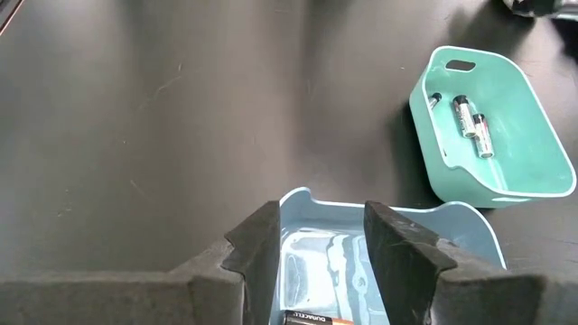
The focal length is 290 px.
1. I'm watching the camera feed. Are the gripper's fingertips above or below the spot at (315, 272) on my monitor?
In the camera image, the gripper's fingertips are above the spot at (315, 272).
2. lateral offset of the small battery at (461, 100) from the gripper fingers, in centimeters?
Just about 17.7 centimeters to the right.
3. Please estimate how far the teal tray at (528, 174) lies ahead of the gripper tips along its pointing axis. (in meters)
0.149 meters forward.
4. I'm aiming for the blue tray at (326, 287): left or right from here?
It's right for the blue tray at (326, 287).
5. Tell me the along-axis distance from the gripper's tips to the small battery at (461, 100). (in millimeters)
229 millimeters ahead.
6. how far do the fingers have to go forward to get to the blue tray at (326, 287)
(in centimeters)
Approx. 6.8 centimeters.
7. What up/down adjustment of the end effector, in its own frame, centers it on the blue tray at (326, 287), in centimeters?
The TCP, moving up or down in the gripper frame to center on the blue tray at (326, 287), needs to go 10.0 centimeters down.
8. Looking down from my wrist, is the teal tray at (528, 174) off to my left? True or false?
false
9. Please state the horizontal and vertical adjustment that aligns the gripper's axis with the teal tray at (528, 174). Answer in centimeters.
It's 20.7 centimeters to the right and 4.7 centimeters down in the gripper's frame.
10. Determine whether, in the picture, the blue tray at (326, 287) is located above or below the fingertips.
The blue tray at (326, 287) appears below the fingertips in the picture.
